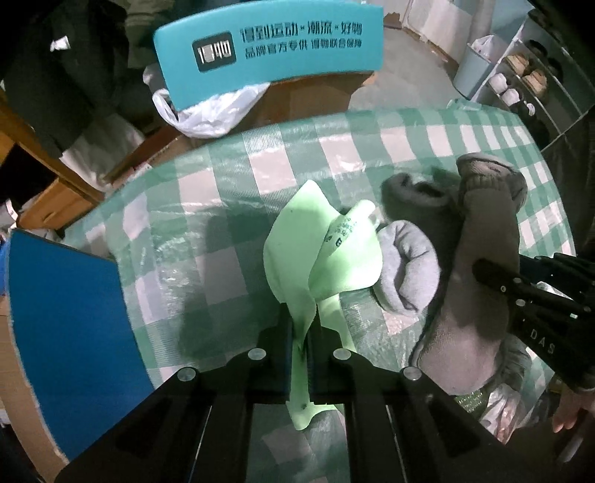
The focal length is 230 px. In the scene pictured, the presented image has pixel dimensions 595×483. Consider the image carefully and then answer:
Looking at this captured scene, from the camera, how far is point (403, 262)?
13.4 cm

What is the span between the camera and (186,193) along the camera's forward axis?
0.514 ft

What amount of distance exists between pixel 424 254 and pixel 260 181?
0.417ft

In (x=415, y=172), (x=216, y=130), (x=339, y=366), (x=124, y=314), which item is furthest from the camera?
(x=216, y=130)

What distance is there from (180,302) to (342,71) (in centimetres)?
39.0

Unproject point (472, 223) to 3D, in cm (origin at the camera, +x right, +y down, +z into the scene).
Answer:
(12.8, -2.0, 12.8)

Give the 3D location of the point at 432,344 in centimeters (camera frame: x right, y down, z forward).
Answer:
(11.0, 7.5, 14.8)

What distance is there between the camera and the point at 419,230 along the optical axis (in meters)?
0.136

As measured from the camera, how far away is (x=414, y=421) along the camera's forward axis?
4.5 centimetres

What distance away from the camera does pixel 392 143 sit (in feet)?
0.590

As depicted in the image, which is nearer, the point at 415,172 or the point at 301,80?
the point at 415,172

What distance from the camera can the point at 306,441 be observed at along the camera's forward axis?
129mm

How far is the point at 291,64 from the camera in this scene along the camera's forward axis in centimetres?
24.5

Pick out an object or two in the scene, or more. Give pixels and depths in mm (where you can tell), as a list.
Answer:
- glove [479,282]: 124 mm
- light green cloth [327,256]: 128 mm
- blue board [67,319]

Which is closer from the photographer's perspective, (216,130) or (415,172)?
(415,172)

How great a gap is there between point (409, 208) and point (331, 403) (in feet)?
0.440

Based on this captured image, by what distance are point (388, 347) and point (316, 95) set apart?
397mm

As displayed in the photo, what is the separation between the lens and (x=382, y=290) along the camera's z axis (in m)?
0.139
